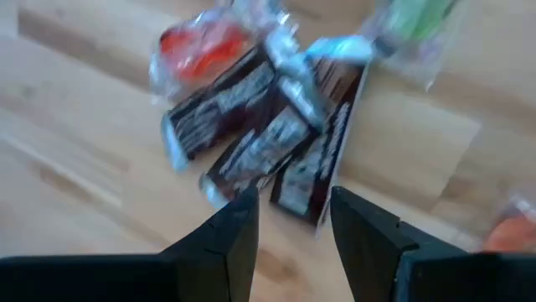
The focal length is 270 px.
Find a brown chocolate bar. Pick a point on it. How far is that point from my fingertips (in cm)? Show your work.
Where the fingertips would meet: at (299, 197), depth ≈ 10.9 cm
Brown chocolate bar: at (209, 117), depth ≈ 13.3 cm
Ahead = object depth - fingertip depth = 13.3 - 10.9 = 2.4 cm
Right of the fingertips ≈ -4.2 cm
Down from the fingertips ≈ -3.5 cm
Total distance = √(ahead² + right² + down²) = √(2.4² + (-4.2)² + (-3.5)²) = 6.0 cm
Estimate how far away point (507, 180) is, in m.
0.10
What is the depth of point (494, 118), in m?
0.10
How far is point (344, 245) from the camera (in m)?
0.09
